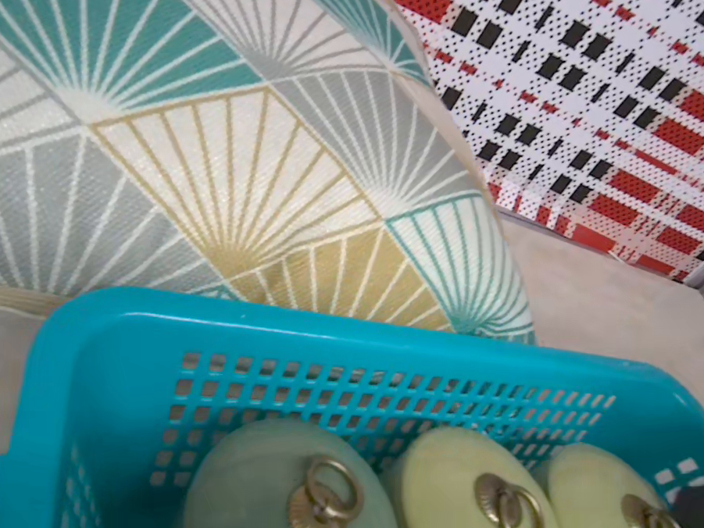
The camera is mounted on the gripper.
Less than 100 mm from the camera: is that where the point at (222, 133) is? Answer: nope
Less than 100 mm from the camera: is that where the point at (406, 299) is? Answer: nope
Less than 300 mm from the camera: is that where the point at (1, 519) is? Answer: yep
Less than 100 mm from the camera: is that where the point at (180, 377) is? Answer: nope
